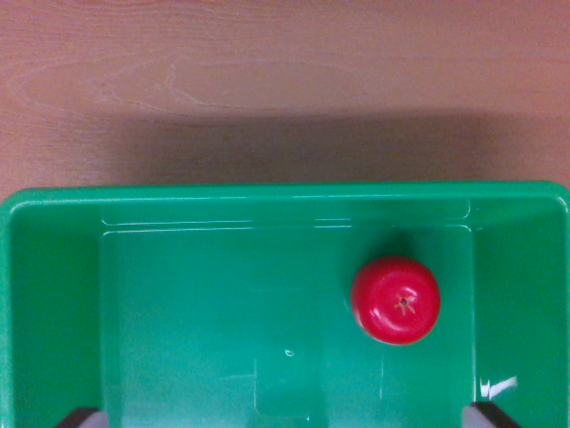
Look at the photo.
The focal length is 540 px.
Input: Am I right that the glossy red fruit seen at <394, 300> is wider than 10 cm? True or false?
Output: False.
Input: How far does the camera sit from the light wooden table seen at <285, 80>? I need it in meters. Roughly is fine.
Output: 0.50 m.
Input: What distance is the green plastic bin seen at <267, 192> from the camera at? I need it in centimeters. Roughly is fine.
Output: 38 cm.
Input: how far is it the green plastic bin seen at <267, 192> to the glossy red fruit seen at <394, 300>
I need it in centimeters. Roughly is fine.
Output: 14 cm.
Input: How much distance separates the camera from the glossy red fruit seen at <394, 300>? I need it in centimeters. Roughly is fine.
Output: 44 cm.
